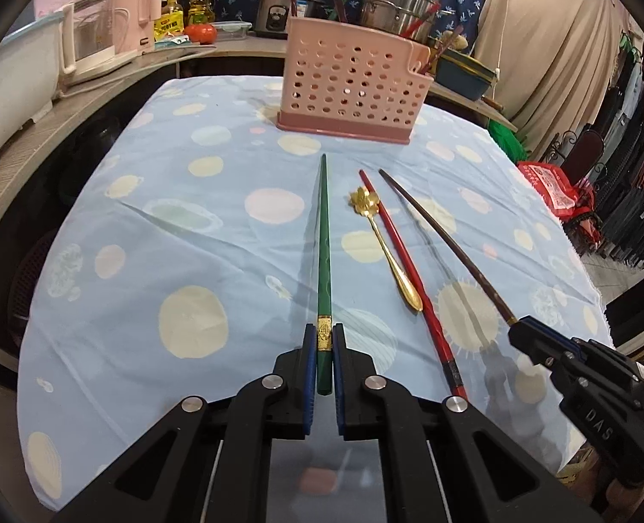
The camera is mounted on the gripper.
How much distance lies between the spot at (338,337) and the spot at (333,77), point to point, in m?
0.277 meters.
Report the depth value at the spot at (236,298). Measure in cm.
15.6 centimeters.
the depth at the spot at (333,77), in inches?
9.6 inches.
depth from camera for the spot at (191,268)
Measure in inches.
6.3 inches.
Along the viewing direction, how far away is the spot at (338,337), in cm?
11.0 centimeters.
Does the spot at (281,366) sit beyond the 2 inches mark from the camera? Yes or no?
Yes.
